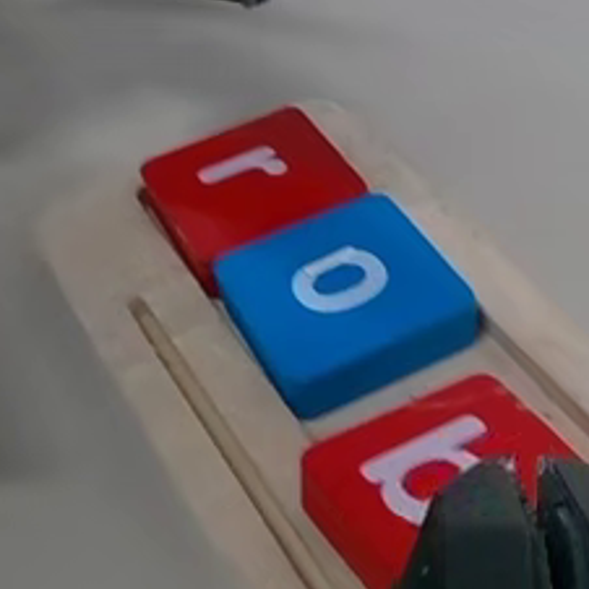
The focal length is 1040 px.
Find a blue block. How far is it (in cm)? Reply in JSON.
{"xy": [347, 301], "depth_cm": 15.4}
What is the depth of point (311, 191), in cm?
17.5
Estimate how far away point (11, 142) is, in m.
0.20
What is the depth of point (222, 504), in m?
0.14
